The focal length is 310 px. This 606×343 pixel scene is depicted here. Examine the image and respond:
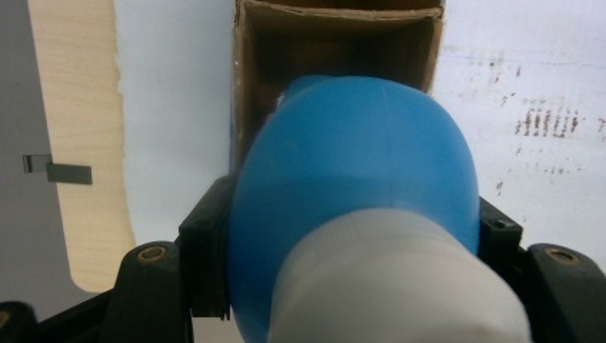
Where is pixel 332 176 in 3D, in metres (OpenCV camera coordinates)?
(0.007, 0.001, 0.072)

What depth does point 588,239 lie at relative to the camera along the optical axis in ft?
1.279

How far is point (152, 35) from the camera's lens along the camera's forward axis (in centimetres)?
29.6

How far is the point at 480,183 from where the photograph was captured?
0.357 meters

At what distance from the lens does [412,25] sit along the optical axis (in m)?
0.168

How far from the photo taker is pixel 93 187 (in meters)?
0.342

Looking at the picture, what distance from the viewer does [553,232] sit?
38.3 centimetres

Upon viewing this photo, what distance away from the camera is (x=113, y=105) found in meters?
0.318

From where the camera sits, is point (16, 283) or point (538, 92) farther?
point (16, 283)

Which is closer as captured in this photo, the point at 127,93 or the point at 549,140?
the point at 127,93

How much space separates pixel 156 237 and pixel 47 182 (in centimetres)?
13.7

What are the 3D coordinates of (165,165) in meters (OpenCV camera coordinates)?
(-0.147, -0.007, 0.330)

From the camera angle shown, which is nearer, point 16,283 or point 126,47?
point 126,47

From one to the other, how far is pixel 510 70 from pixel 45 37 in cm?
47.2

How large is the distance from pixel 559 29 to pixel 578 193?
0.193 m

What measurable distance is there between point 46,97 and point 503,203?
517 millimetres

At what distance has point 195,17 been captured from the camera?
0.294 meters
